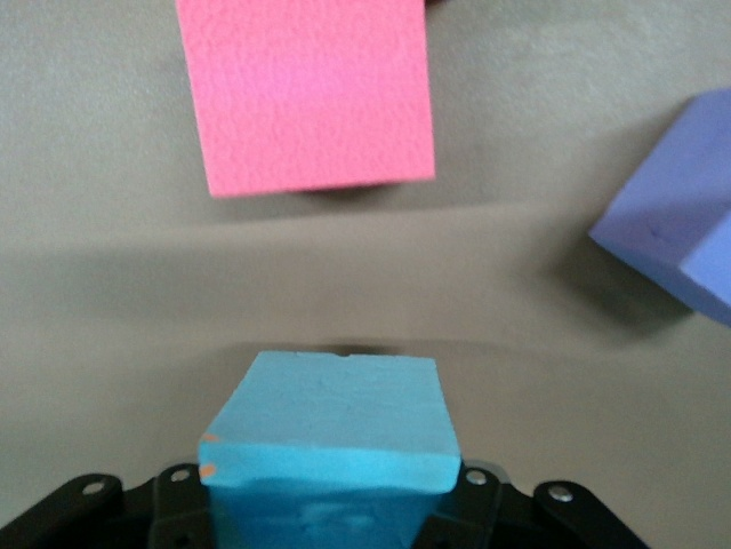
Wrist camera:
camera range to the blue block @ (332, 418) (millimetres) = 114
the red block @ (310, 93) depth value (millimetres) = 106
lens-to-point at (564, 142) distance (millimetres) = 163
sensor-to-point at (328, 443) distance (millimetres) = 102
